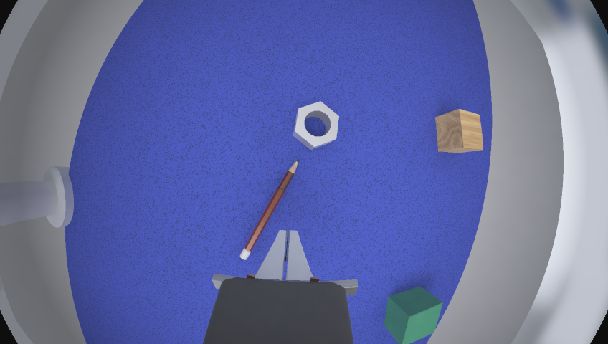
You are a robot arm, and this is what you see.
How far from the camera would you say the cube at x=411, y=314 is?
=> 16.6 centimeters.
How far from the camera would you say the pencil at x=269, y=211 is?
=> 19.1 centimeters.
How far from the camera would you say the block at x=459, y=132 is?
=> 18.8 centimeters.
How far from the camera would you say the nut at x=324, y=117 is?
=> 19.5 centimeters.
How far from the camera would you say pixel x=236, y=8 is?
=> 19.6 centimeters.
